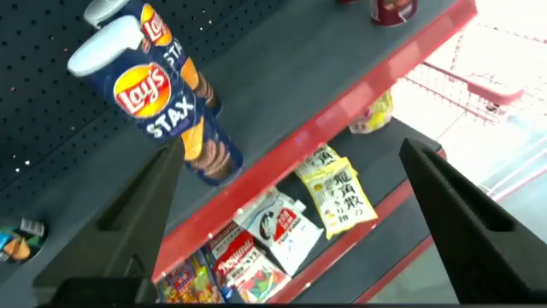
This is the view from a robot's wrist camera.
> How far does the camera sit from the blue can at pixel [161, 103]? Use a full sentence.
The distance from the camera to the blue can at pixel [161, 103] is 26.0 centimetres.
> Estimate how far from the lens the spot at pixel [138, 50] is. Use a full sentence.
From the lens, the spot at pixel [138, 50] is about 22.7 centimetres away.
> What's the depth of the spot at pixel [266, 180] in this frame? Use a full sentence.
From where the picture was taken, the spot at pixel [266, 180] is about 37.8 centimetres away.
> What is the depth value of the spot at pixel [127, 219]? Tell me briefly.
The depth of the spot at pixel [127, 219] is 8.2 centimetres.
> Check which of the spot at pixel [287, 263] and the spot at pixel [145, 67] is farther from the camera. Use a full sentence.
Looking at the spot at pixel [287, 263] and the spot at pixel [145, 67], the one further back is the spot at pixel [287, 263].
